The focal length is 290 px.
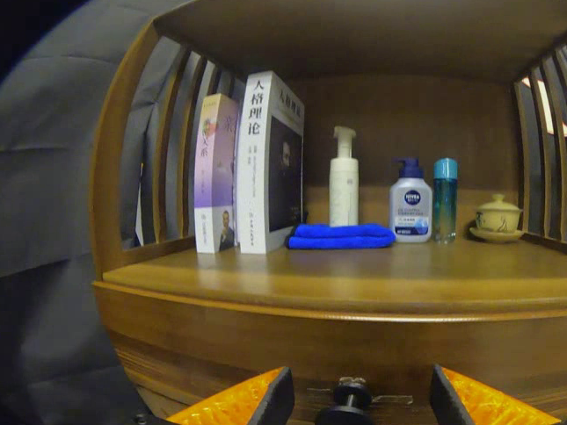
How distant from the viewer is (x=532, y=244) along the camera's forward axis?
0.314 metres

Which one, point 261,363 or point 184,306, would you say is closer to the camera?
point 261,363

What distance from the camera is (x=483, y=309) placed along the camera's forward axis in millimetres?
135

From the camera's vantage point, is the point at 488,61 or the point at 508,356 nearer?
the point at 508,356

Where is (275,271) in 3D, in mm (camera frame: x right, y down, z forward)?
(-8, 60, 253)

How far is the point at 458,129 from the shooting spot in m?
0.443

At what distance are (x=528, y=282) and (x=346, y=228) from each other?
0.746ft

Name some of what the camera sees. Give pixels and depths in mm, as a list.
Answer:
- teal bottle (446, 200): 371 mm
- saucer (497, 236): 331 mm
- white pump bottle (344, 177): 412 mm
- round dark knob (346, 415): 112 mm
- folded blue cloth (341, 233): 352 mm
- wooden countertop (416, 284): 189 mm

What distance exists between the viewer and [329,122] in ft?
1.733

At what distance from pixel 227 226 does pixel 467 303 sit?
0.313 meters

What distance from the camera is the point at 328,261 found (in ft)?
0.941

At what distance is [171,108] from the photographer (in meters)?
0.365

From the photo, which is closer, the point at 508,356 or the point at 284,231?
the point at 508,356

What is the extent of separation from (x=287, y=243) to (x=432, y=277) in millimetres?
196

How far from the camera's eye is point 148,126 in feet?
2.733

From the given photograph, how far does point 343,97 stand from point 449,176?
0.931 feet

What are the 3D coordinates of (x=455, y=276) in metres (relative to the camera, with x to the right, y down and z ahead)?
(0.139, 0.057, 0.198)

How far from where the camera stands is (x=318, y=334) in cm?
16.3
